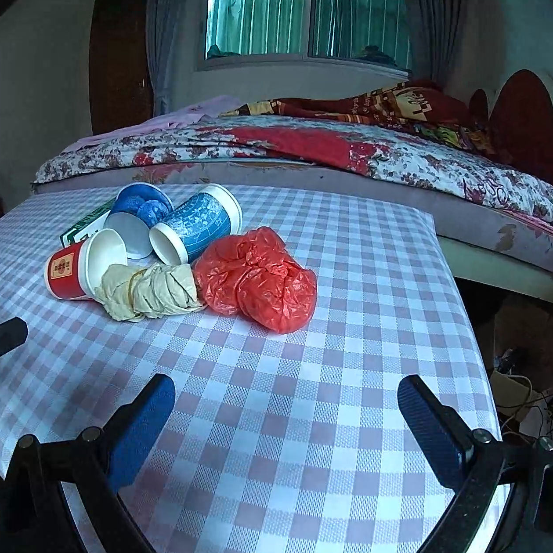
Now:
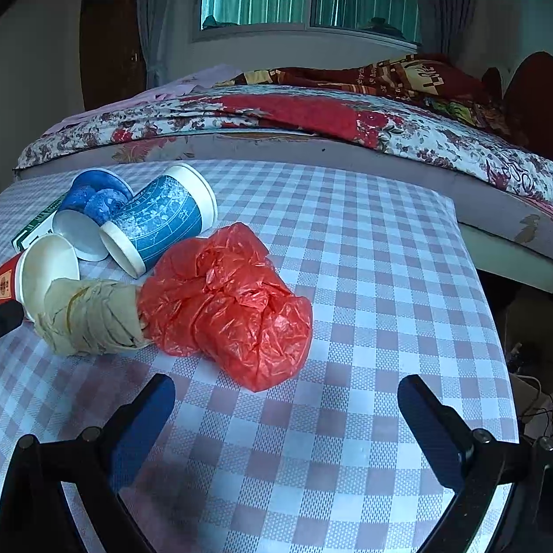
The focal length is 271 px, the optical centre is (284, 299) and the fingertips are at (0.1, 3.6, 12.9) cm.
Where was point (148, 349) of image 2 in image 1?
[195, 312]
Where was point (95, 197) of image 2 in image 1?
[145, 205]
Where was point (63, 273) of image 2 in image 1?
[118, 261]
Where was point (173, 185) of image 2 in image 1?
[210, 199]
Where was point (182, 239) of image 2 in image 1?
[217, 239]
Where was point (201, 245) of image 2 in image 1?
[239, 239]
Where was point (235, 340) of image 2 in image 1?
[268, 291]
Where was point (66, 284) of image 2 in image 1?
[123, 267]
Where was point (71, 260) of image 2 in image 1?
[122, 253]
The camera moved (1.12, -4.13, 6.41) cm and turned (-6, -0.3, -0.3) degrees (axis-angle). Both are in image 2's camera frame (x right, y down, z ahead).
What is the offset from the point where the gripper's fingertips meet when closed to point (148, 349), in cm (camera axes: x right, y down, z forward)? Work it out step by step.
Same point in image 1: (195, 312)
Lens distortion: large, but it mostly cancels out here
With the camera's turn undone = (195, 312) rotated by (6, 0.3, 0.3) degrees = (197, 283)
Disparity in y = 283 − 349 = -66 px
Pixels from centre = 283 − 299 = -16 px
Depth = (focal length × move down − pixels from centre × move ahead) / disparity = (271 × (-4.13) − (-16) × 6.41) / (-66) = (-1119.23 − (-102.56)) / (-66) = -1016.67 / (-66) = 15.4 cm
Right of the camera ≈ -8.6 cm
Down from the camera ≈ 3.2 cm
Offset = (right, down, depth) − fingertips = (-8.6, 3.2, 15.4) − (0.1, 3.6, 12.9) = (-8.7, -0.4, 2.5) cm
Between the fingers? no
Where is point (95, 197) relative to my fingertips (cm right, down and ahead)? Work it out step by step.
Same point in image 1: (145, 205)
Lens distortion: too large to triangulate
Estimated depth ≈ 17.5 cm
Right of the camera ≈ -15.9 cm
Down from the camera ≈ -8.5 cm
Offset = (right, down, depth) − fingertips = (-15.9, -8.5, 17.5) − (0.1, 3.6, 12.9) = (-16.0, -12.1, 4.6) cm
Between the fingers? no
